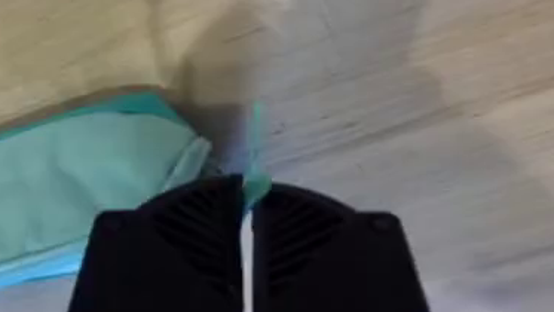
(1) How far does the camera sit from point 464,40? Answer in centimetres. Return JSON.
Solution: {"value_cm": 27.0}
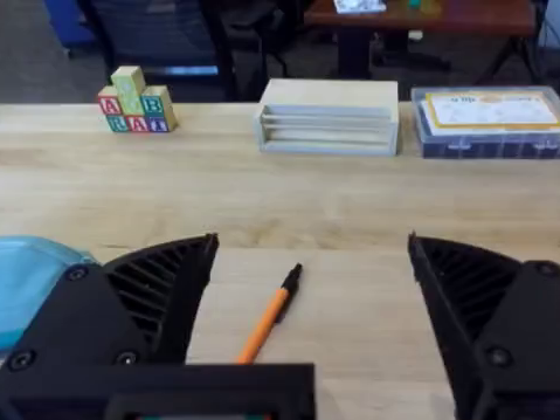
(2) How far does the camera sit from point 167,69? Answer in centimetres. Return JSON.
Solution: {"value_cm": 152.2}
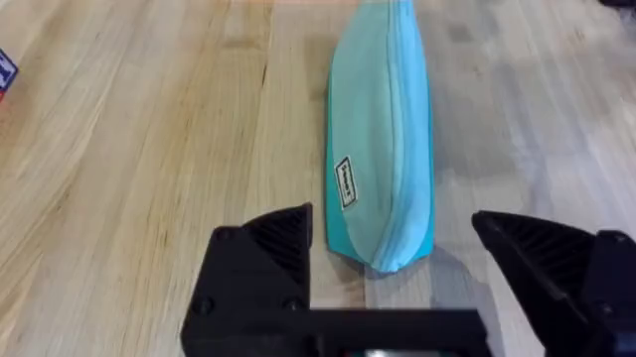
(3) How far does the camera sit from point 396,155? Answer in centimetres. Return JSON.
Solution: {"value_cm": 19.4}
